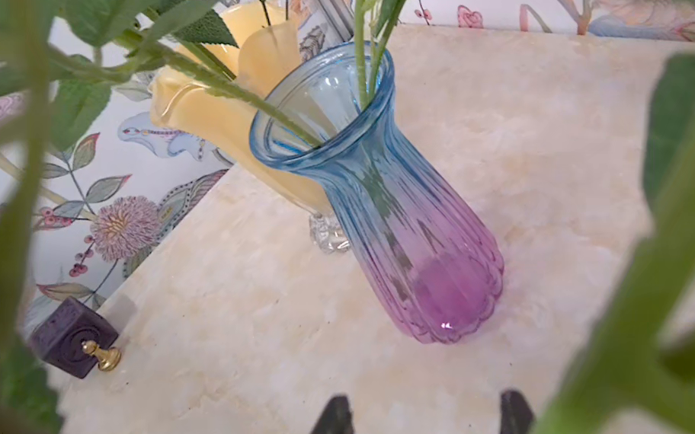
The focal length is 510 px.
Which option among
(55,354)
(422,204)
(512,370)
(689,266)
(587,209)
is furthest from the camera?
(55,354)

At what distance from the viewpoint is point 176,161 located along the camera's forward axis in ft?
2.683

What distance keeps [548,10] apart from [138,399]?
0.601 metres

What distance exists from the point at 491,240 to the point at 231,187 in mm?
453

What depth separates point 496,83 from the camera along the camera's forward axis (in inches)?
22.75

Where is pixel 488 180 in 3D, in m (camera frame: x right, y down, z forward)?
(0.144, -0.036, 0.503)

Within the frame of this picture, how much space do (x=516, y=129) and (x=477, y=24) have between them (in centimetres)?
20.6

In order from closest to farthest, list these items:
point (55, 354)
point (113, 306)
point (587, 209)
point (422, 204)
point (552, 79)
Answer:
point (422, 204), point (587, 209), point (552, 79), point (55, 354), point (113, 306)

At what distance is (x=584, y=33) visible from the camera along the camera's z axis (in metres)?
0.537

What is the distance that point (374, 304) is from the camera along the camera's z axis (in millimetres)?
497

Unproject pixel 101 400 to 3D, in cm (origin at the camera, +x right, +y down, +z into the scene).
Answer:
(-25.8, 17.8, 63.5)

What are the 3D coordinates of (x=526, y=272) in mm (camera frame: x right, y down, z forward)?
(153, 42, 422)

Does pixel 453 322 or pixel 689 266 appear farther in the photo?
pixel 453 322

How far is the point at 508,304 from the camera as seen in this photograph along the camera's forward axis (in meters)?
0.415

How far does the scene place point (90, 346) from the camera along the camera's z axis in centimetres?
65.3

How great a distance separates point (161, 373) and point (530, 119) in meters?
0.467

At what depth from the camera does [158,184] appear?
32.06 inches

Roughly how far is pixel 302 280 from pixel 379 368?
0.150 metres

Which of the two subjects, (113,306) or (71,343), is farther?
(113,306)

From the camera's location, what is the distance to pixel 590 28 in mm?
526

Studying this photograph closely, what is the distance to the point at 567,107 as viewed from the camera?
19.51 inches

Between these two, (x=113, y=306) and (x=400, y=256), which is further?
(x=113, y=306)

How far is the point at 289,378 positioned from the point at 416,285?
182 mm
